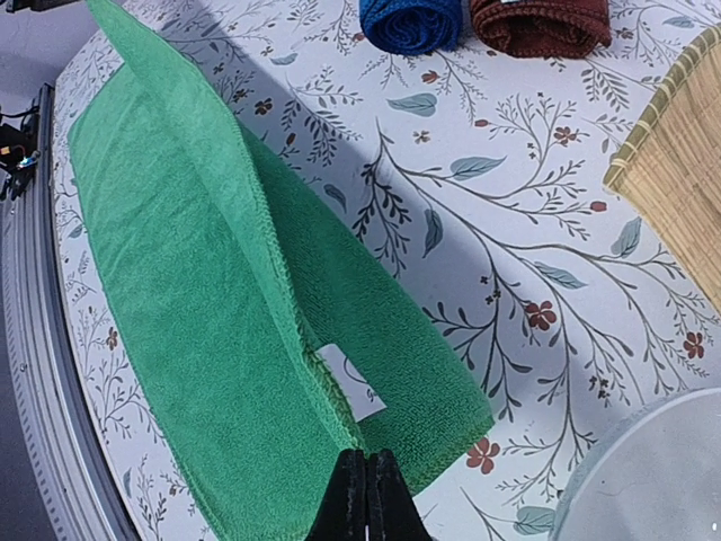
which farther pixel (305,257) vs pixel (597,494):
Pixel (305,257)
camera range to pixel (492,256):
7.6 in
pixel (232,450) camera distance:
8.3 in
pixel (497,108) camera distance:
8.4 in
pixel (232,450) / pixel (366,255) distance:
5.7 in
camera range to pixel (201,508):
7.9 in
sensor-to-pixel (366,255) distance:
8.0 in
